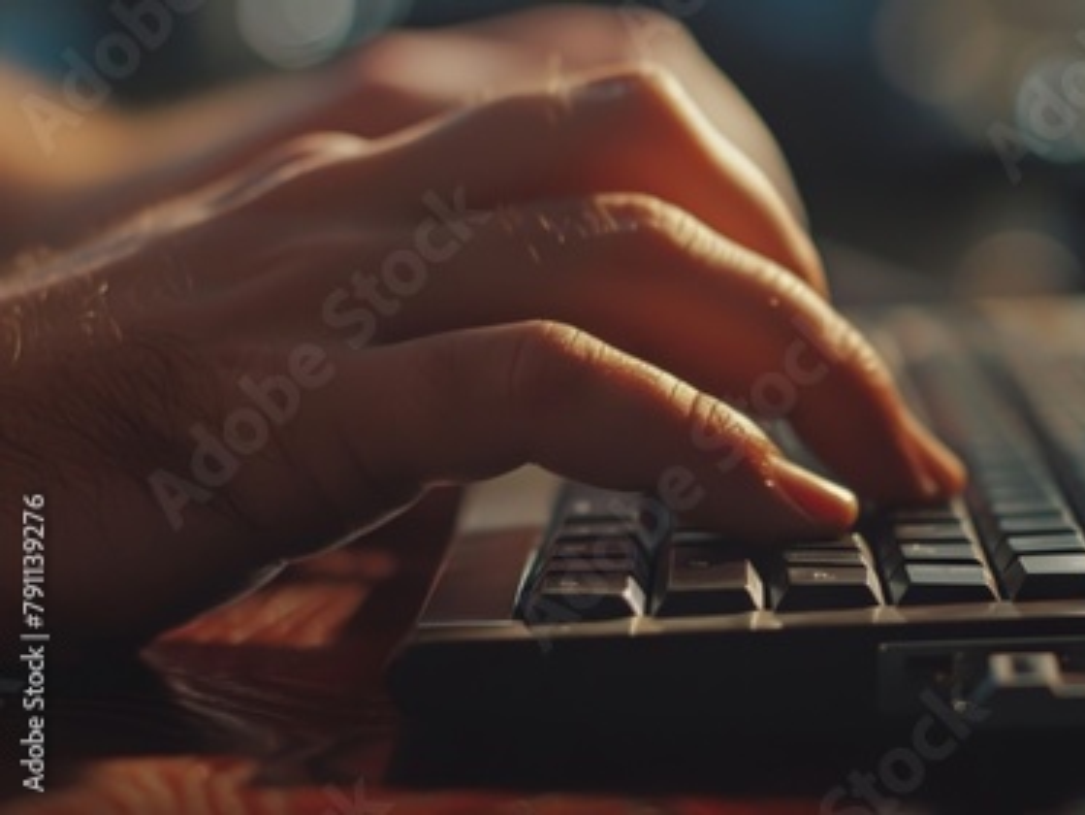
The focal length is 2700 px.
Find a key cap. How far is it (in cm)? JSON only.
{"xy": [586, 598], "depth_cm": 42.6}
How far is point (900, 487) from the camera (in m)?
0.48
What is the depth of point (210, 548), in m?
0.46
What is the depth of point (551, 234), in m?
0.48
